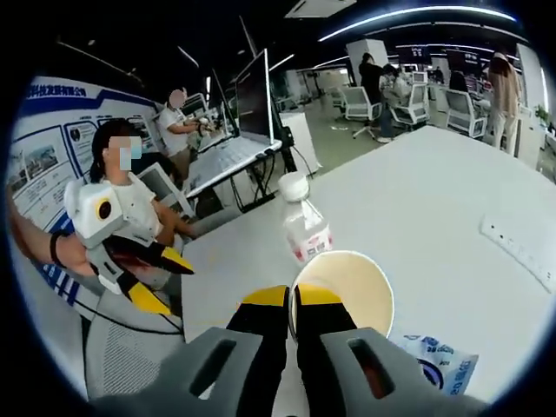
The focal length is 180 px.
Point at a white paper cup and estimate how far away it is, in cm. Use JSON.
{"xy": [341, 283], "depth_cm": 11.4}
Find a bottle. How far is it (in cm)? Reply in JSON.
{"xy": [305, 228], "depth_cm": 20.2}
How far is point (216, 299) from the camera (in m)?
0.285
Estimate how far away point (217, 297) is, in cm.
28.8
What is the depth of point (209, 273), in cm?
34.3
